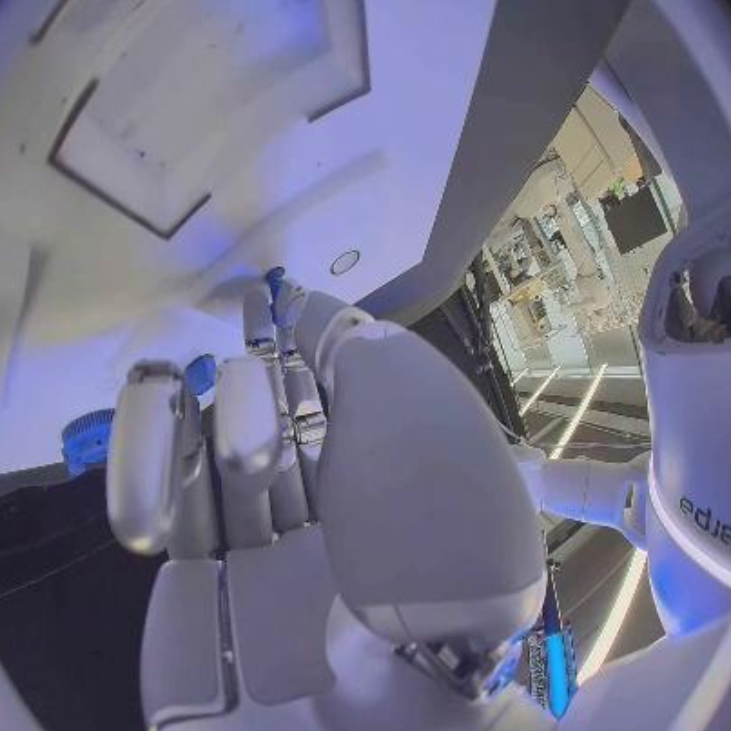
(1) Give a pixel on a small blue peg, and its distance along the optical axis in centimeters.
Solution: [276, 283], 12.2 centimetres
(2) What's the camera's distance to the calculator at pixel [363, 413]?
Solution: No calculator in view, so I can't say.
